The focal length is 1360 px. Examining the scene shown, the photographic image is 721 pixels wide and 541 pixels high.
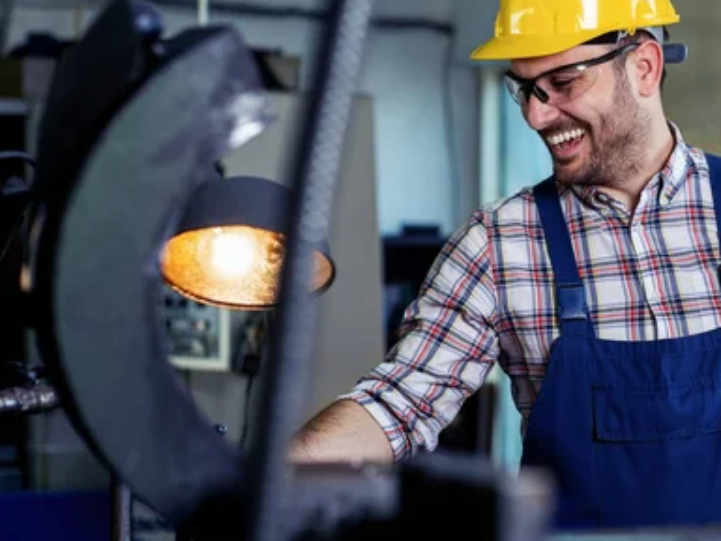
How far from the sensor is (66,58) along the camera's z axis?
81 cm

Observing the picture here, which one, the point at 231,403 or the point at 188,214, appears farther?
the point at 231,403

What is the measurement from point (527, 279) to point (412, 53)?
344 centimetres

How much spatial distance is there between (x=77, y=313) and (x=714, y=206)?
4.28ft

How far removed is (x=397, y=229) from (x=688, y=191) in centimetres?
326

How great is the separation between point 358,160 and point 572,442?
1.75 m

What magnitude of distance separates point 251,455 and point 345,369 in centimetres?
276

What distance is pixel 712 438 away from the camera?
1.67 m

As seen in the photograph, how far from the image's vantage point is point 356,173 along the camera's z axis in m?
3.35

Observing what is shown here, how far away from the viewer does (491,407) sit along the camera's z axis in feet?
14.2

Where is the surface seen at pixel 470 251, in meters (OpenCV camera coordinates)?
(0.15, -0.03, 1.87)

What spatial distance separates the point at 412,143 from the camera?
516 centimetres

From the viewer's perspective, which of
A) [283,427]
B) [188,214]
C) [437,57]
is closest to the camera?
[283,427]

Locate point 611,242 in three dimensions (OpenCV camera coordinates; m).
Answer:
(0.34, -0.04, 1.84)

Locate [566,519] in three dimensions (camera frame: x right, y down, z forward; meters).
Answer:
(0.26, 0.32, 1.73)

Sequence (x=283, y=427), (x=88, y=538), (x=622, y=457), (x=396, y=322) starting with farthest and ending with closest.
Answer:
1. (x=396, y=322)
2. (x=88, y=538)
3. (x=622, y=457)
4. (x=283, y=427)

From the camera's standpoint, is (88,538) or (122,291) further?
(88,538)

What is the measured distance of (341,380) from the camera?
3.28 metres

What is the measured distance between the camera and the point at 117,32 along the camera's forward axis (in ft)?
2.36

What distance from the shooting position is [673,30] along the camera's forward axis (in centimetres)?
329

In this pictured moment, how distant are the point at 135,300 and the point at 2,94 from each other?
3032mm

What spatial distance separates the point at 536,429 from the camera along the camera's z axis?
174 cm
